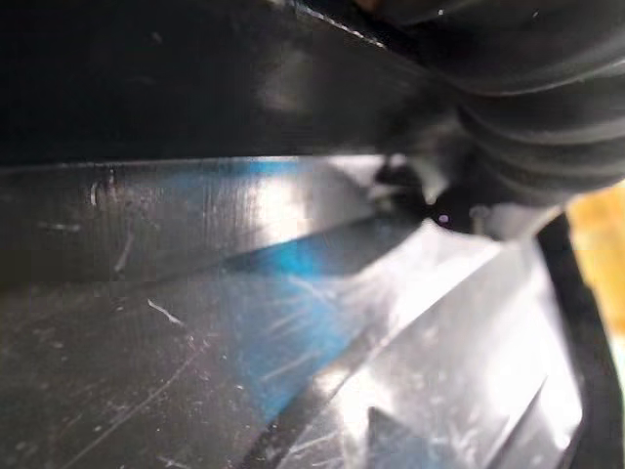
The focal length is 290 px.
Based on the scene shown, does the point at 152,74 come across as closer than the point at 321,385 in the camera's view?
Yes

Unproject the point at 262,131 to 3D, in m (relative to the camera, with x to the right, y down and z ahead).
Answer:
(-0.014, -0.027, 0.070)

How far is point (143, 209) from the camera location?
64 mm

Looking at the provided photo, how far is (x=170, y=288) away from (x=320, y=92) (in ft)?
0.176

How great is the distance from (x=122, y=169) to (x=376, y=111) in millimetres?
58

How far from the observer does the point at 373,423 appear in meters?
0.092

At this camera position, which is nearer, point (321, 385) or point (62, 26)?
point (62, 26)

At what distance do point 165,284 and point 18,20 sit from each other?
4.8 centimetres

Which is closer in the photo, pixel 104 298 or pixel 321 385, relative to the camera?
pixel 104 298

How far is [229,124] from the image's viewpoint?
0.065 meters

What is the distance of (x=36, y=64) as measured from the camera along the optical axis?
41 millimetres

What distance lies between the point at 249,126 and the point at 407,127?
0.138 feet

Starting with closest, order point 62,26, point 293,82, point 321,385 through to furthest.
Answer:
point 62,26
point 293,82
point 321,385

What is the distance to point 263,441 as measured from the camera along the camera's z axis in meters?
0.073

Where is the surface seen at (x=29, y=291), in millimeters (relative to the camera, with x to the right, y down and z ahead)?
(-51, 8, 52)

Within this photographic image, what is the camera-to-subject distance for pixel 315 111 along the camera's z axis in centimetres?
6.8

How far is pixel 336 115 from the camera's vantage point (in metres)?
0.071

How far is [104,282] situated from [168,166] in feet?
0.092

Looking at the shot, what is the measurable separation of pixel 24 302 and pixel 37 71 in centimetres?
3.8

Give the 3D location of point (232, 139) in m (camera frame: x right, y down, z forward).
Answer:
(-0.020, -0.025, 0.070)

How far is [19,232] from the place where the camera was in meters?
0.052

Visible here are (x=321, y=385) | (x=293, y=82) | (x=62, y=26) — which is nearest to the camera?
(x=62, y=26)

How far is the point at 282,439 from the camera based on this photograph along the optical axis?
7.5 cm
